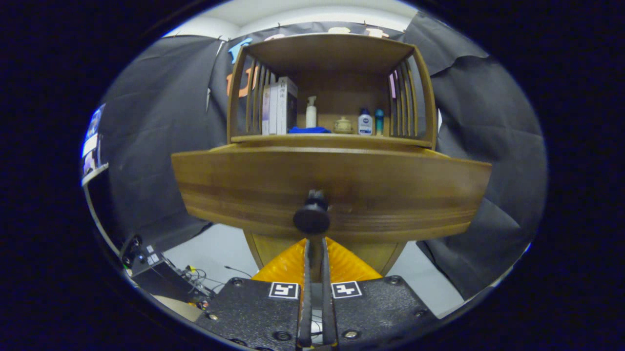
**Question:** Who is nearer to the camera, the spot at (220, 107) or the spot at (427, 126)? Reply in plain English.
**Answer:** The nearer one is the spot at (427, 126).

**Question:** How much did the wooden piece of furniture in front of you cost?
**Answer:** I can't tell from the photo.

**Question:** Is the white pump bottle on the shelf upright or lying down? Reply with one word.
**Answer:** Upright

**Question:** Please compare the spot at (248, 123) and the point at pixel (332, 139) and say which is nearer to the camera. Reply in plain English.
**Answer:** The point at pixel (332, 139) is nearer the lens.

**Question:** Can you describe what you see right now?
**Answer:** I see my gripper in front of a wooden drawer with a dark round knob, below a wooden shelf holding bottles, a small pot and white book-like items, with dark curtains on both sides.

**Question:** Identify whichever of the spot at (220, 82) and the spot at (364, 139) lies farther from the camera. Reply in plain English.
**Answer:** The spot at (220, 82), by depth.

